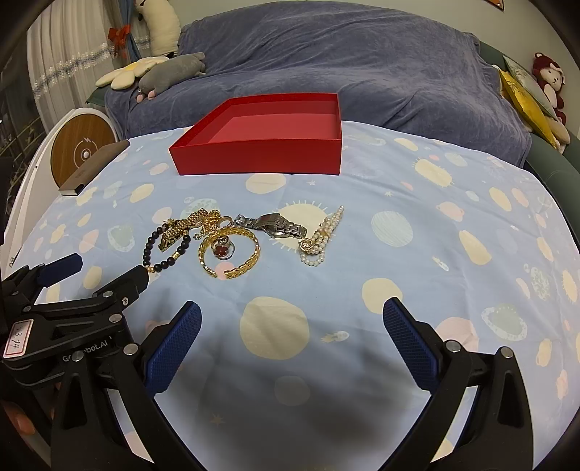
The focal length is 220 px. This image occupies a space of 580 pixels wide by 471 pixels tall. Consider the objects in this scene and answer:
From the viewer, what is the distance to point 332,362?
0.440 ft

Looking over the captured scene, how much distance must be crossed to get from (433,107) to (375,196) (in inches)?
28.70

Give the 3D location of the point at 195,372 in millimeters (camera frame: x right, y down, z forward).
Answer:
(-70, 101, 131)

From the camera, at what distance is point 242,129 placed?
0.395 meters

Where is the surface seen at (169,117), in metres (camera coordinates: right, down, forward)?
(-0.572, -0.558, 0.838)

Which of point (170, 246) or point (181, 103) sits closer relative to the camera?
point (170, 246)

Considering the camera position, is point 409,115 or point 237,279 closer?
point 237,279

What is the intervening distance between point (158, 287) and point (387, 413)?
0.216 meters

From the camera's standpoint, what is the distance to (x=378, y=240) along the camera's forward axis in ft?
0.669

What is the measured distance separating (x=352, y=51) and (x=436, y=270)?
3.835 feet

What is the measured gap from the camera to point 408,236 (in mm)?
204

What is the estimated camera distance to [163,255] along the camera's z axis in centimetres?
20.5

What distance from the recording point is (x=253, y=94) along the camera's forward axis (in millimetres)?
741

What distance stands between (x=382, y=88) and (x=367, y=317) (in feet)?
2.749

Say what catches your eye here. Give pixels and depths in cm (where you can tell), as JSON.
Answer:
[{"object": "brown notebook", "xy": [92, 166]}, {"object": "gold bangle", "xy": [246, 264]}, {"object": "gold watch", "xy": [181, 228], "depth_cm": 22.5}, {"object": "dark bead bracelet", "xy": [165, 250]}, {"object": "empty red box", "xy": [260, 157], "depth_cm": 26.7}, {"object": "silver watch", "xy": [272, 225], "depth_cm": 21.1}]

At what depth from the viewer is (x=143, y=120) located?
2.814 ft

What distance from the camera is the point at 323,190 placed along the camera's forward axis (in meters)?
0.254

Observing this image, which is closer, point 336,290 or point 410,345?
point 410,345
